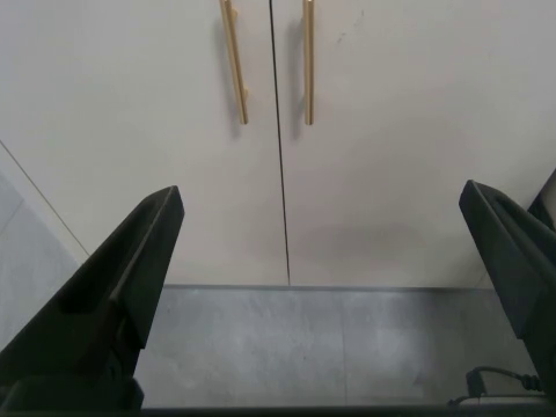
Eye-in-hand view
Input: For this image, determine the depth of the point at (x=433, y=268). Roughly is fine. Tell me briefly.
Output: Somewhere near 29 inches.
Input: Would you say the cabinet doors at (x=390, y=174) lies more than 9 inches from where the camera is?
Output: yes
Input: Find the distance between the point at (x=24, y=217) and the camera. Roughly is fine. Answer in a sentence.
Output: I'd estimate 26 inches.
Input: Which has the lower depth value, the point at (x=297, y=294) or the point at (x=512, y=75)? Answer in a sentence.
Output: The closer one is the point at (x=512, y=75).
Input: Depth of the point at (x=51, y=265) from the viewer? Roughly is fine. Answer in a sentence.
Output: That's 28 inches.
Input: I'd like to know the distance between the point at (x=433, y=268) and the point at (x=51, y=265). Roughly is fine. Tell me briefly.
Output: About 29 inches, straight-line.
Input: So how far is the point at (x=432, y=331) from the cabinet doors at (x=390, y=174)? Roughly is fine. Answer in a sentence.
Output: They're about 19 inches apart.
